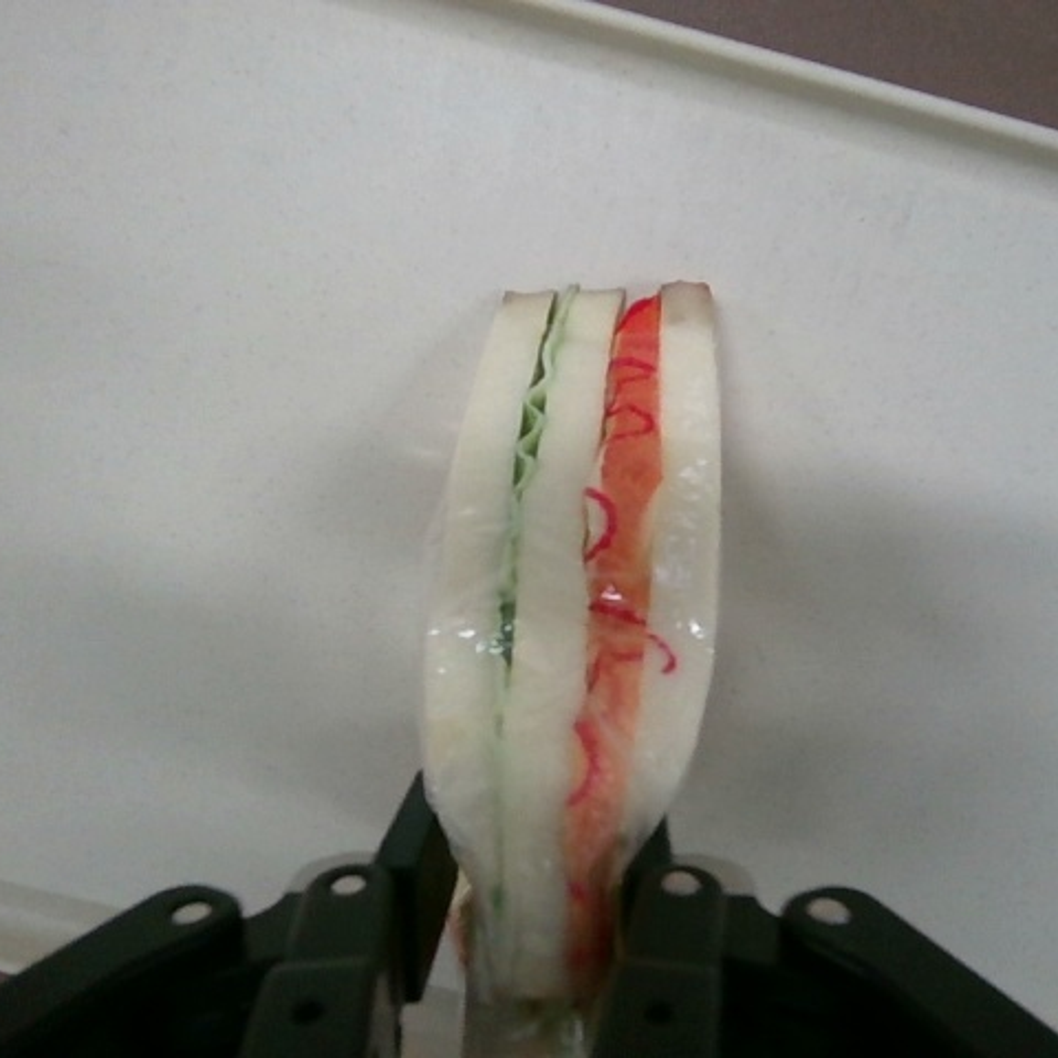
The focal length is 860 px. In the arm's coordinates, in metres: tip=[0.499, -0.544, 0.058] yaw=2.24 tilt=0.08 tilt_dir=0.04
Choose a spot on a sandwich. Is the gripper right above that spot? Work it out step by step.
Sandwich: pixel (571, 660)
Spot straight below the gripper: (542, 814)
Error right in the picture ≈ 0.009 m
Error up in the picture ≈ 0.042 m
Picture right, in the arm's axes = (cos(yaw), sin(yaw)) = (cos(2.24), sin(2.24)) = (-0.620, 0.784)
Picture up, in the arm's axes = (-sin(yaw), cos(yaw)) = (-0.784, -0.620)
Move = error right * picture right + error up * picture up = 0.009 * (-0.620, 0.784) + 0.042 * (-0.784, -0.620) = (-0.039, -0.019) m
Target = tip + move = (0.499, -0.544) + (-0.039, -0.019) = (0.460, -0.563) m
Distance to move = sqrt((-0.039)^2 + (-0.019)^2) = 0.043 m
Lined up (within 0.02 m)? 0.043 >= 0.02, so no
